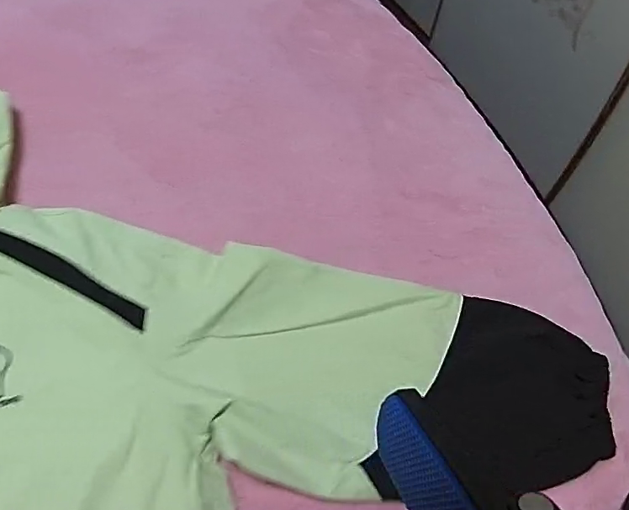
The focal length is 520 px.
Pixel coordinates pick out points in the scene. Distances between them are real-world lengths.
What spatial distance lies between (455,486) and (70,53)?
2.375ft

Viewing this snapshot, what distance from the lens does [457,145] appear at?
63.7 cm

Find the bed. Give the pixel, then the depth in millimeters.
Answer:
(214, 86), 619 millimeters

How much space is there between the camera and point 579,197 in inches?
49.58

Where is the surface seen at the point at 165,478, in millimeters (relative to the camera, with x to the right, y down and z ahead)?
(-103, 167, 346)

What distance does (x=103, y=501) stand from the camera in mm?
328

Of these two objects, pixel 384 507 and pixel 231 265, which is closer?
pixel 384 507

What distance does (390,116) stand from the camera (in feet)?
2.11

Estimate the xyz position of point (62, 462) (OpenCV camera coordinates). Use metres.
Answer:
(-0.185, 0.163, 0.340)

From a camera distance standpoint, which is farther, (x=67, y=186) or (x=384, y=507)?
(x=67, y=186)

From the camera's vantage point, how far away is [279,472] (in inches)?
14.12

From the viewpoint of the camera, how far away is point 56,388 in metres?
0.37

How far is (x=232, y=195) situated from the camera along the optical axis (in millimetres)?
525

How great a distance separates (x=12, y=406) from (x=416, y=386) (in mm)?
342

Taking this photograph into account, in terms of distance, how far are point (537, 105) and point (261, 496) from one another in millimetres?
1310

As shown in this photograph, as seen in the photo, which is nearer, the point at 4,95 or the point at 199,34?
the point at 4,95

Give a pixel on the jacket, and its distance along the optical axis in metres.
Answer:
(38, 355), 0.386 metres

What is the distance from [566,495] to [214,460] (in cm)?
32.4

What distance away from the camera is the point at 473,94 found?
1.57 metres
